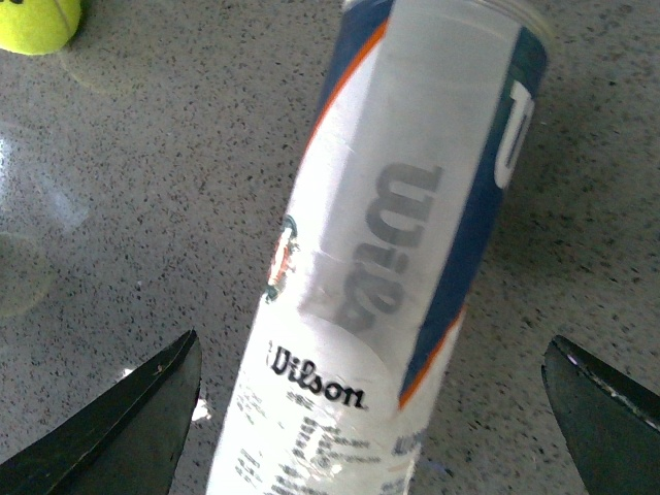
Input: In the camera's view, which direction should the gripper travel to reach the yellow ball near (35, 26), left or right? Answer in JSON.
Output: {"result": "left"}
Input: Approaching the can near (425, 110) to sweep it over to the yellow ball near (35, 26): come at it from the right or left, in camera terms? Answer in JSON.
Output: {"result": "right"}
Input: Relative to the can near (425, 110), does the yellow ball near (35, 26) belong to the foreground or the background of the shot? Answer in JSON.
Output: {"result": "the background"}
